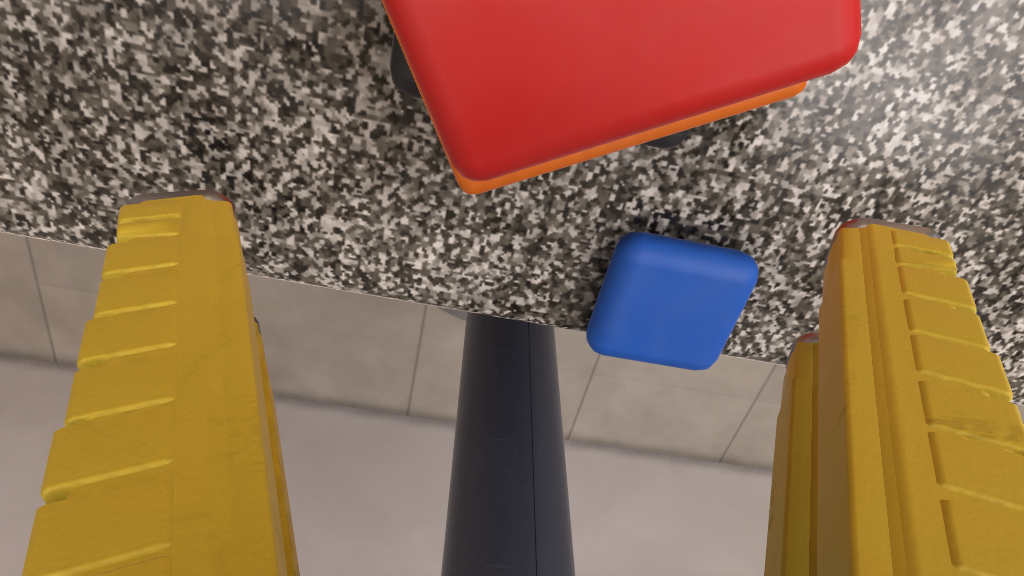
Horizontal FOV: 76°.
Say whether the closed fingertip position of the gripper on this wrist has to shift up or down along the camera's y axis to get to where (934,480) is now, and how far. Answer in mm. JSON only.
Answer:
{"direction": "down", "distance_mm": 23}

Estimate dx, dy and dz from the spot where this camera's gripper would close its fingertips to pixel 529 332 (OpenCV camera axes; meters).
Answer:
(0.022, 0.067, 0.838)

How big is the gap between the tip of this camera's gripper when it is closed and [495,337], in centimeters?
82.6

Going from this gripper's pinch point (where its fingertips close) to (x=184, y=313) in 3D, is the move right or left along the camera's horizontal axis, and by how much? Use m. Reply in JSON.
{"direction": "left", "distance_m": 0.053}

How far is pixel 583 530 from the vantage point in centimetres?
158.6

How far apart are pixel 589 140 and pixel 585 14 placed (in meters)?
0.029

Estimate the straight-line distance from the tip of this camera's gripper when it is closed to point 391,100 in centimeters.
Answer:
24.0

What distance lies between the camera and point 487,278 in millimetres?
417

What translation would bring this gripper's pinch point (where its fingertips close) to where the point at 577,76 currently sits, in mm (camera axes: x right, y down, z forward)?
(10, -48, 0)

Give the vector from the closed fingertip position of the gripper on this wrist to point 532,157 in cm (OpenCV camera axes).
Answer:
(0.0, -3.2, 1.2)

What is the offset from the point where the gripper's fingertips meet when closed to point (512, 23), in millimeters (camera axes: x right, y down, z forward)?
(-5, -57, -6)

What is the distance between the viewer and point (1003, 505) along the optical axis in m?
0.075

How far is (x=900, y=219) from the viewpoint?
15.46 inches

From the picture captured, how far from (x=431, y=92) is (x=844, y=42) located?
0.092 meters

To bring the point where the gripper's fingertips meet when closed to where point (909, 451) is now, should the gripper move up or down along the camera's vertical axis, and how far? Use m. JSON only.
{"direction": "down", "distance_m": 0.020}

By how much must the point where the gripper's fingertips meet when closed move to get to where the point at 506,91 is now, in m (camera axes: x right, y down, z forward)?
(-0.006, -0.045, 0.002)

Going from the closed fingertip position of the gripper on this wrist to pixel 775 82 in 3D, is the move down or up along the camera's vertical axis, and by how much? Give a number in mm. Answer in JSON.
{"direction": "up", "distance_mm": 47}

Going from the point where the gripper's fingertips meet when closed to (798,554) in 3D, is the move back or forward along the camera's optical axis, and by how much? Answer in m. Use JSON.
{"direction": "back", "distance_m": 0.043}

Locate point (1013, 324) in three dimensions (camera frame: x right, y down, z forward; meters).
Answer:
(0.336, 0.024, 0.437)
